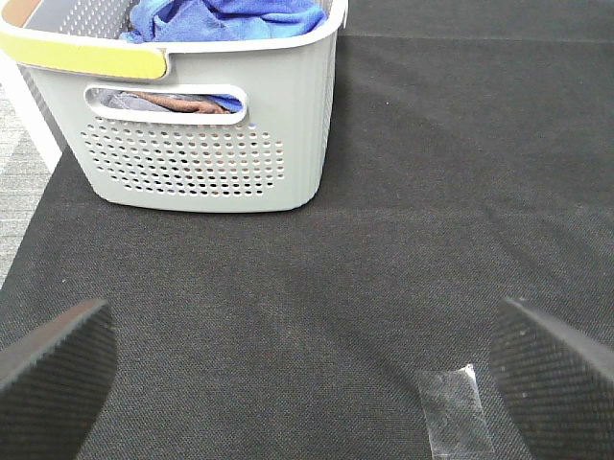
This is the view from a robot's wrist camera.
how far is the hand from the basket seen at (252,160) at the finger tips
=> About 0.297 m.
